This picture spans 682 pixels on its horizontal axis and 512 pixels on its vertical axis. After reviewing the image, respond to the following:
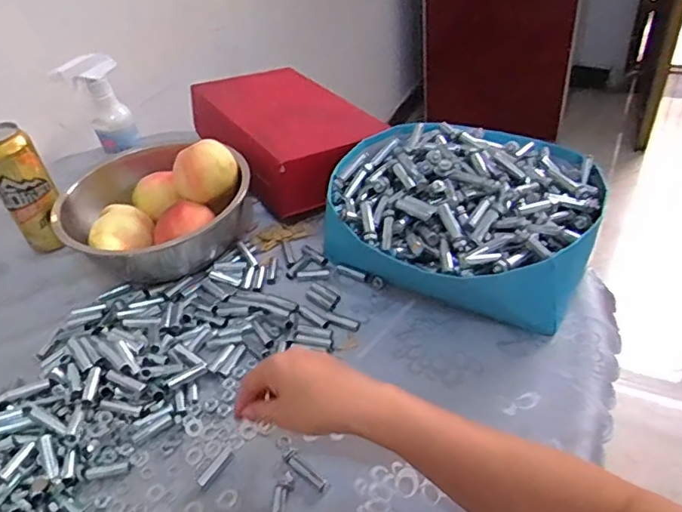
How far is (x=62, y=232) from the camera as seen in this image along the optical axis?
2.050 ft

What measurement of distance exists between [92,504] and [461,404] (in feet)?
1.119

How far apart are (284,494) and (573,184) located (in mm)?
430

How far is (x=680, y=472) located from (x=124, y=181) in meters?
1.234

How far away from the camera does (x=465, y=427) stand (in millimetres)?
404

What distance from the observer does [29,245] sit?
759 millimetres

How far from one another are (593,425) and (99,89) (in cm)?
75.7

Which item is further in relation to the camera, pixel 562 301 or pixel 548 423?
pixel 562 301

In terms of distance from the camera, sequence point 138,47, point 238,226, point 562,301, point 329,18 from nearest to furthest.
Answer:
point 562,301 < point 238,226 < point 138,47 < point 329,18

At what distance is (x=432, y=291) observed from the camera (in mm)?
592

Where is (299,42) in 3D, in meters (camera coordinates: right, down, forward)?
(-0.156, -0.810, 2.117)

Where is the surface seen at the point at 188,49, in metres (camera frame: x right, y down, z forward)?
(-0.318, -0.431, 1.163)

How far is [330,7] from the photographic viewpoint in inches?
79.66

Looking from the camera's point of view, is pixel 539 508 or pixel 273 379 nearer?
pixel 539 508

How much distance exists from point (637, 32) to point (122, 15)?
7.287 ft

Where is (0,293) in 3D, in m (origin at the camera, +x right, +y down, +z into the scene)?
(-0.440, 0.048, 0.717)

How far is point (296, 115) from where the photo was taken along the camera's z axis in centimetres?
74.4

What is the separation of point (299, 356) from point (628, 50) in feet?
8.664

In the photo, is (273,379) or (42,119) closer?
(273,379)

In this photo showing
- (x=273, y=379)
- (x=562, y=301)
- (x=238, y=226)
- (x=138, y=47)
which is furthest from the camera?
(x=138, y=47)

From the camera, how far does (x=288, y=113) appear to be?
747mm

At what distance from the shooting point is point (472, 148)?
0.650 metres

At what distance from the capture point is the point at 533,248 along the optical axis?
0.537 m
